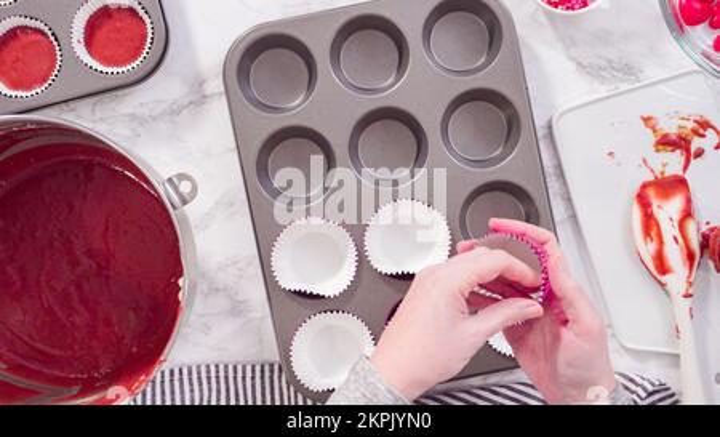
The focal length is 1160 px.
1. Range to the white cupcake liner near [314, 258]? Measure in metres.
Roughly 1.028 m.
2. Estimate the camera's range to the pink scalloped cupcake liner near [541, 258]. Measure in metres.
Roughly 0.945 m.
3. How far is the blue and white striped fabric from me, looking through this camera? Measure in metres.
Roughly 1.039 m.
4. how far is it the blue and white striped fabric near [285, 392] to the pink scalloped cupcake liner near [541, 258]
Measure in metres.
Roughly 0.264 m.
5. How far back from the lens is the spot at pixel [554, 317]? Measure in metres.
Roughly 0.977 m.
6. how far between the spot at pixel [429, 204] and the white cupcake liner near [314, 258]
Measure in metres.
Roughly 0.113 m.
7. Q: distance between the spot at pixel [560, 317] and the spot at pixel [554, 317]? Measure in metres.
Roughly 0.007 m.
